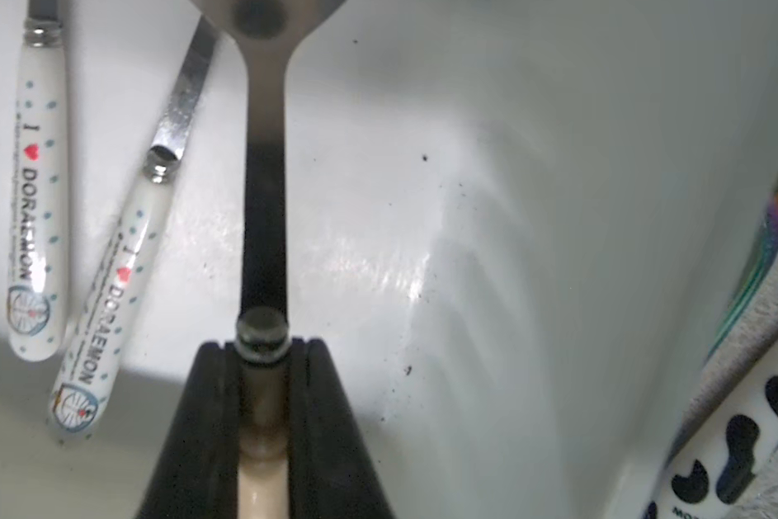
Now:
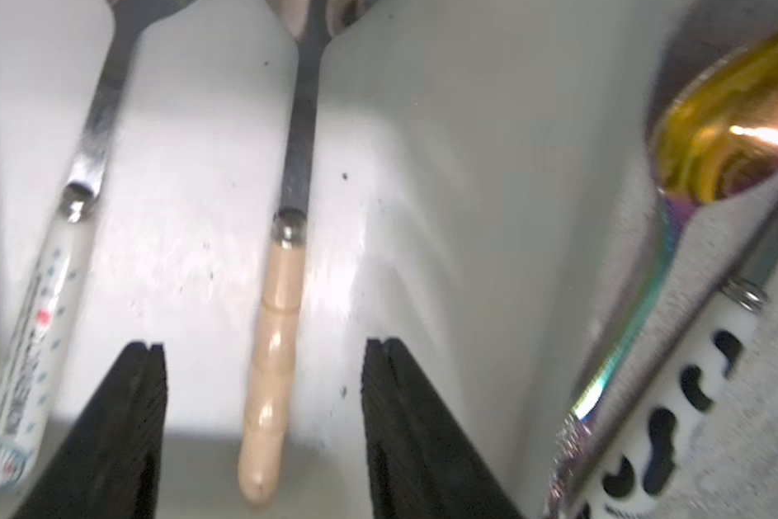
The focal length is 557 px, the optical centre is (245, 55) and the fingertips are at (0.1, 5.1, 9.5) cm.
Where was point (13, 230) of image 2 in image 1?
[94, 186]
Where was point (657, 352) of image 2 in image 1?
[741, 360]
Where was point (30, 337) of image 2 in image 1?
[109, 291]
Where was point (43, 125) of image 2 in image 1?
[130, 86]
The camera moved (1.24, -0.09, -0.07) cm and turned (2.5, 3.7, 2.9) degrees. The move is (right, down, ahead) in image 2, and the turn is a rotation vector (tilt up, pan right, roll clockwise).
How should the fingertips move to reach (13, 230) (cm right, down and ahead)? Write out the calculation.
In image 1: (94, 186)
Lens distortion: small
Without the rotation = (94, 186) rotated by (-2.5, -3.7, -2.9) degrees = (60, 223)
Parallax in x = 60 - 13 = 47 px
Pixels from centre = 60 - 245 = -185 px
Depth = (focal length * move right - pixels from centre * move ahead) / parallax = (557 * 1.24 - (-185) * (-0.07)) / 47 = (690.68 - 12.95) / 47 = 677.73 / 47 = 14.4 cm
Right of the camera: about -6.0 cm
Down from the camera: about 4.2 cm
From the fingertips = (right, down, depth) - fingertips = (-6.0, 4.2, 14.4) - (0.1, 5.1, 9.5) = (-6.1, -0.9, 4.9) cm
Is that point where the fingertips would close? no
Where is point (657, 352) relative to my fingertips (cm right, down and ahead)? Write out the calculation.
In image 1: (741, 360)
Lens distortion: small
Without the rotation = (741, 360) rotated by (-2.5, -3.7, -2.9) degrees = (705, 351)
Parallax in x = 705 - 657 = 48 px
Pixels from centre = 705 - 245 = 460 px
Depth = (focal length * move right - pixels from centre * move ahead) / parallax = (557 * 1.24 - 460 * (-0.07)) / 48 = (690.68 - (-32.2)) / 48 = 722.88 / 48 = 15.1 cm
Right of the camera: about 11.2 cm
Down from the camera: about 7.5 cm
From the fingertips = (right, down, depth) - fingertips = (11.2, 7.5, 15.1) - (0.1, 5.1, 9.5) = (11.1, 2.4, 5.6) cm
Is that point where the fingertips would close? no
